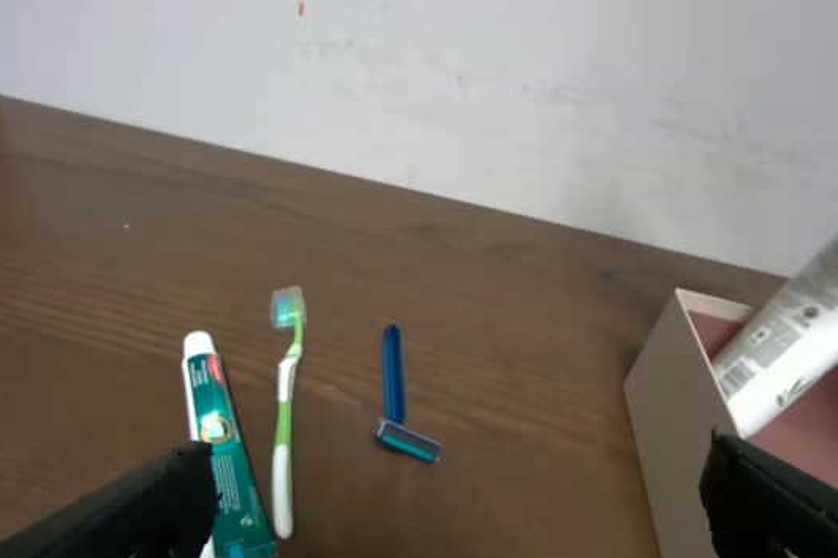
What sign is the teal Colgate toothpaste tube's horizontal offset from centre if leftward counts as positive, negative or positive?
positive
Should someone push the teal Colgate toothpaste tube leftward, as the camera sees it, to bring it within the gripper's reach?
no
